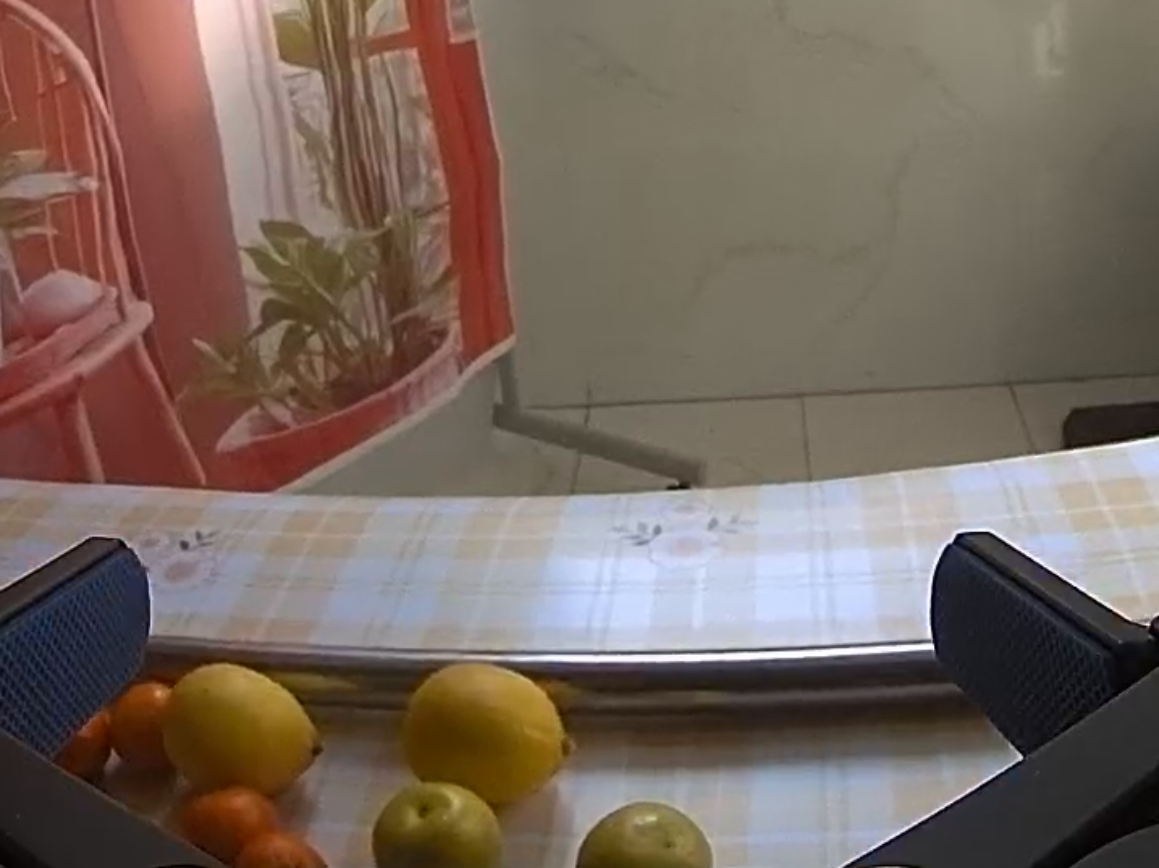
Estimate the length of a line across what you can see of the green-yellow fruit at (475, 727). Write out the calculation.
Physical size ≈ 6.2 cm
Edge pixels: (407, 704), (563, 759)
Size in the image = √((563 - 407)² + (759 - 704)²) = 165 px
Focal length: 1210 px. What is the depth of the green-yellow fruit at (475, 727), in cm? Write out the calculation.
Distance = focal length × physical size / size in the image = 1210 × 6.2 / 165 = 45.5 cm
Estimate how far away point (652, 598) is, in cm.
55.3
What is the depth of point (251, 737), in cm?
43.7
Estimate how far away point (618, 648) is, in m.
0.523
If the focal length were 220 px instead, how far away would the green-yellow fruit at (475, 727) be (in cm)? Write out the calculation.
Distance = focal length × physical size / size in the image = 220 × 6.2 / 165 = 8.3 cm
